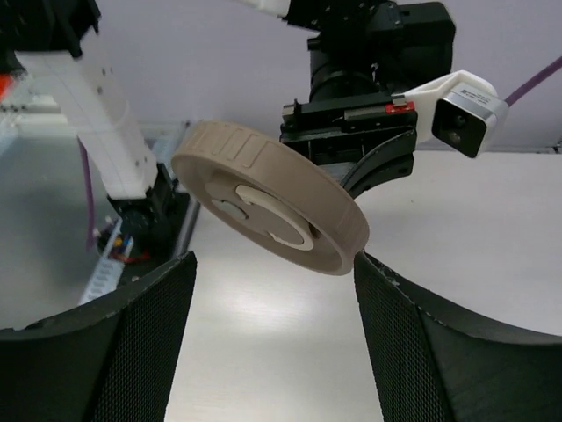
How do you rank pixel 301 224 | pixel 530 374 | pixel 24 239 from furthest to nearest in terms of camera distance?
pixel 24 239 > pixel 301 224 > pixel 530 374

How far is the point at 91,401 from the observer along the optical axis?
70 millimetres

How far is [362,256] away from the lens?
0.145m

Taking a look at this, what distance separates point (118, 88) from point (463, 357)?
1.338ft

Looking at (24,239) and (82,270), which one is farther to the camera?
(24,239)

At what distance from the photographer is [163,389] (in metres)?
0.113

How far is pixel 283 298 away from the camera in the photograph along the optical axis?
0.502 metres

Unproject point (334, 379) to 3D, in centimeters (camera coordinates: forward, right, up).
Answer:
(43.2, 6.7, -20.9)

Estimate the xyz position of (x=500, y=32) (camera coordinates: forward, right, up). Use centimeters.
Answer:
(54.4, 35.1, 29.1)

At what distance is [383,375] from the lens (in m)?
0.112

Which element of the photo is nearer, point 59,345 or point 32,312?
point 59,345

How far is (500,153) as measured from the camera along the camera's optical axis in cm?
65.6

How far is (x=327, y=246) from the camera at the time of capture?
0.611 ft

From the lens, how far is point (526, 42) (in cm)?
55.3

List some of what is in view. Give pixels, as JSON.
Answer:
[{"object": "lid", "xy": [273, 198]}]

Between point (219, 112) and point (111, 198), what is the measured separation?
0.357 metres

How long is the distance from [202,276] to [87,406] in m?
0.476

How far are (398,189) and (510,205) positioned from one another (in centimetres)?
18.6
